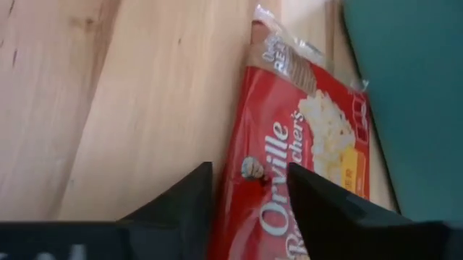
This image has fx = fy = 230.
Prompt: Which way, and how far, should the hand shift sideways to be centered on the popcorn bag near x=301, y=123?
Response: 0.024 m right.

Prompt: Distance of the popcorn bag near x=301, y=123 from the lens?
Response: About 0.113 m.

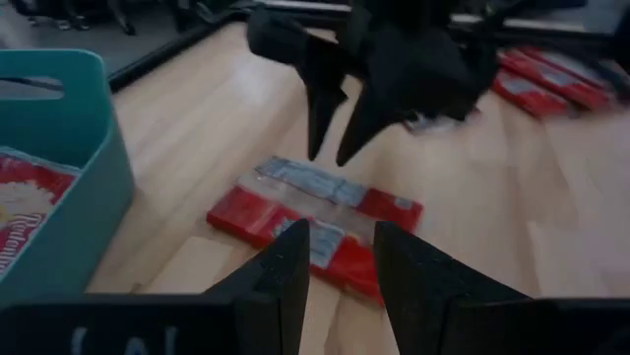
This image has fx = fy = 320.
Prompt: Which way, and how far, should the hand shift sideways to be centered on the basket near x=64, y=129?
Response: 0.244 m left.

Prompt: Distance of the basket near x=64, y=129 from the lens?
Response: About 0.291 m.

